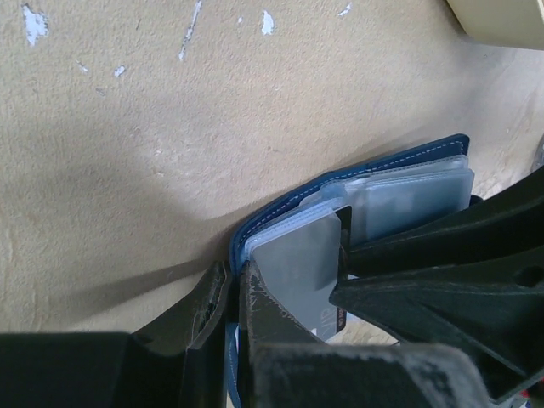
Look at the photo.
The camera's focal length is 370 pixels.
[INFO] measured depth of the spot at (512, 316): 142 mm.
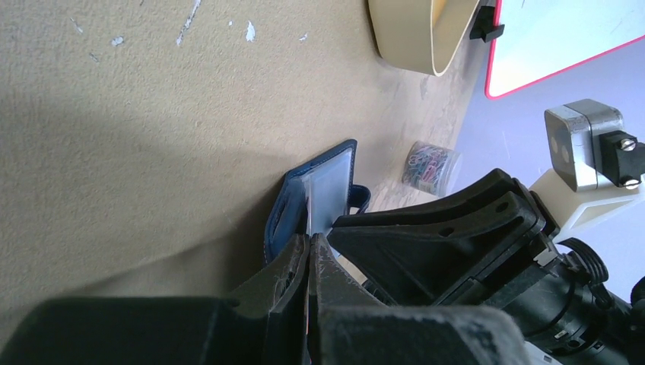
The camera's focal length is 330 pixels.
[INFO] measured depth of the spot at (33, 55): 78 mm.
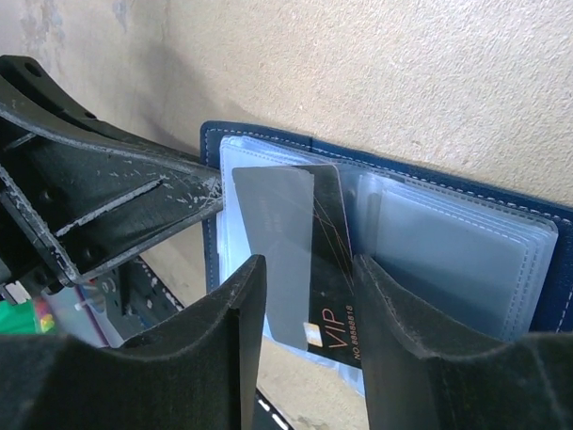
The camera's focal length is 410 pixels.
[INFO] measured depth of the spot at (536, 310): 113 mm.
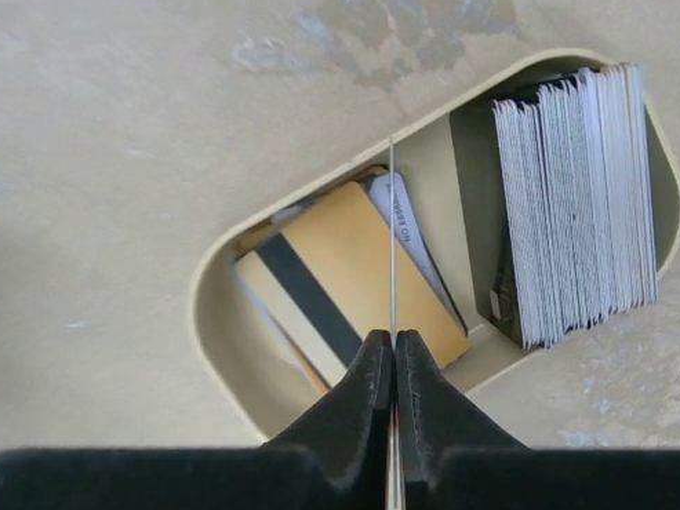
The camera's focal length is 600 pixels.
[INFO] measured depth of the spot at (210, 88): 244 mm.
